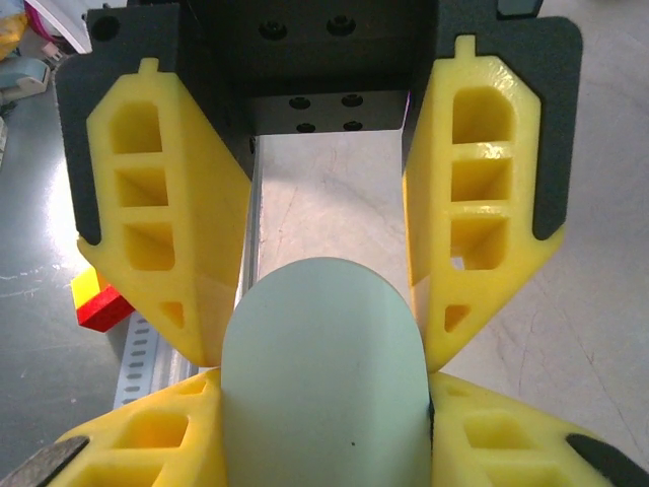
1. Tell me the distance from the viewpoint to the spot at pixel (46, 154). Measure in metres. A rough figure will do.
0.60 m.
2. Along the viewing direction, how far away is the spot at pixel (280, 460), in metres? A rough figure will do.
0.07 m.
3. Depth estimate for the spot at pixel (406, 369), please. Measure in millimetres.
74 mm.
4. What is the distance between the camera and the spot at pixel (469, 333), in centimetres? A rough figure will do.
8 cm.
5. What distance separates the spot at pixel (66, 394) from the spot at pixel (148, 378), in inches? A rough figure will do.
4 in.
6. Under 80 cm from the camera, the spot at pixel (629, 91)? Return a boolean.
True
